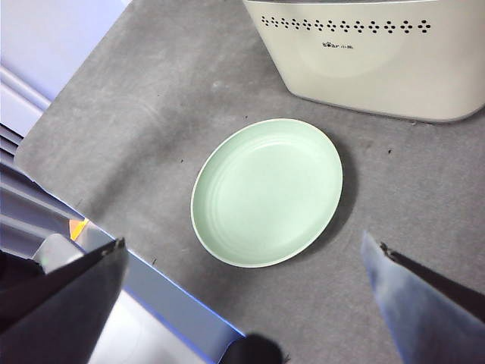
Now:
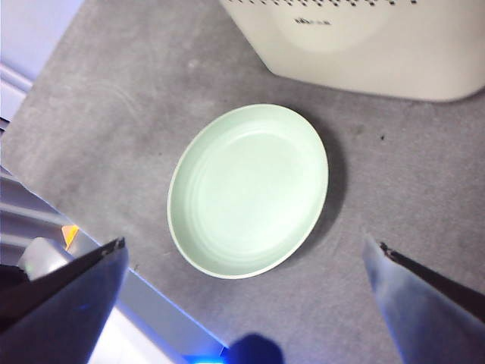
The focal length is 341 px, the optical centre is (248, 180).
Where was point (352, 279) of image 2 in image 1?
[362, 271]
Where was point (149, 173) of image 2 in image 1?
[171, 177]
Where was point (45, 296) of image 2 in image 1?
on the gripper
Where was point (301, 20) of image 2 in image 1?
[328, 44]
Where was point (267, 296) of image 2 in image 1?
[282, 287]
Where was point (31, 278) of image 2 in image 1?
[46, 271]
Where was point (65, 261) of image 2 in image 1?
[80, 255]
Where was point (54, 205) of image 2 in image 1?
[72, 205]
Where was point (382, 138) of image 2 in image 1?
[389, 152]
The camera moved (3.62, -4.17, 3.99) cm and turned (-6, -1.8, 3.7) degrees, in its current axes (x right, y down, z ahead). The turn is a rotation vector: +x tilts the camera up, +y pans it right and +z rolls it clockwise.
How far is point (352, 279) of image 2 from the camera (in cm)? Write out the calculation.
Same point in image 1: (362, 271)
Lens distortion: small
With the camera's turn undone = (362, 271) rotated by (6, 1.8, -3.7) degrees = (376, 227)
Disparity in y = 227 − 279 = -52 px
Pixels from centre = 227 − 180 = 47 px
Depth = (focal length × move down − pixels from centre × move ahead) ÷ disparity = (341 × (-4.17) − 47 × 3.99) ÷ (-52) = (-1421.97 − 187.53) ÷ (-52) = -1609.5 ÷ (-52) = 31.0 cm
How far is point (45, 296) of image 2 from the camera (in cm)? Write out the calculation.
Same point in image 1: it moves with the camera, so can't triangulate
Depth ≈ 8.4 cm
